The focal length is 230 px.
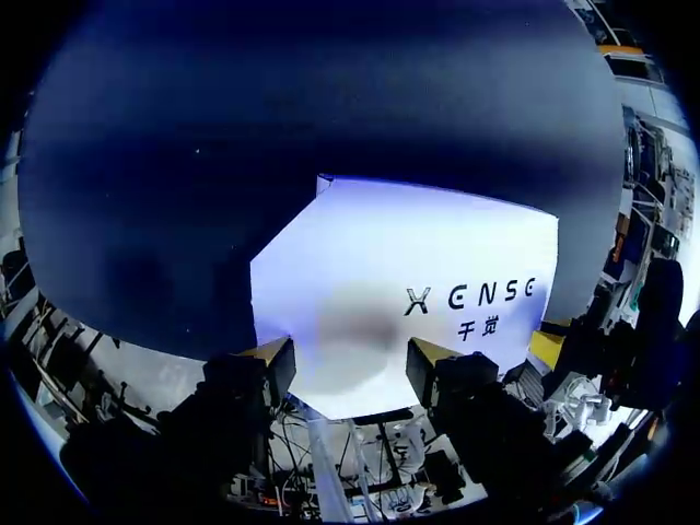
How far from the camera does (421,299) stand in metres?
0.122

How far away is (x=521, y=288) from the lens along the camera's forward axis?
13.8 cm

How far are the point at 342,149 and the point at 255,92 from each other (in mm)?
69

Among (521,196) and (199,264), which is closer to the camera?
(199,264)

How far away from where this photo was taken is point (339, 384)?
12.3cm

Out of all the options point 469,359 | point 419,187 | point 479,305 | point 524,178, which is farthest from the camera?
point 524,178

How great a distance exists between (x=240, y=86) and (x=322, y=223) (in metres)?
0.107

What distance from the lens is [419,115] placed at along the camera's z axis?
13.1cm

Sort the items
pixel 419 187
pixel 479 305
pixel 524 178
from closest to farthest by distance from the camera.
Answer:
pixel 419 187, pixel 479 305, pixel 524 178

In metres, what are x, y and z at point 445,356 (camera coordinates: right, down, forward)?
(0.040, 0.043, 0.087)

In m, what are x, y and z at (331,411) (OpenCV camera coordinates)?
(-0.013, 0.101, 0.125)

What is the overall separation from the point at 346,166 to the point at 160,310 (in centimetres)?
19.4

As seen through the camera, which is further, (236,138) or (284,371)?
(236,138)

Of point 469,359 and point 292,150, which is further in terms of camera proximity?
point 292,150

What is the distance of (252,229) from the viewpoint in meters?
0.141

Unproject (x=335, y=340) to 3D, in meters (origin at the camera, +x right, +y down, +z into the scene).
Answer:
(-0.009, 0.045, 0.117)

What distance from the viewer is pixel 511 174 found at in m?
0.160

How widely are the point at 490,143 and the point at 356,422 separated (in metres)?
0.996

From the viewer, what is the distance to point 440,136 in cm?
13.9

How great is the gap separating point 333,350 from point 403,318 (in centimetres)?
4.2

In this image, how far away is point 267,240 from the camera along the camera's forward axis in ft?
0.478

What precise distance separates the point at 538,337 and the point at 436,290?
125 millimetres

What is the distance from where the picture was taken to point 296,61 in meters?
0.103
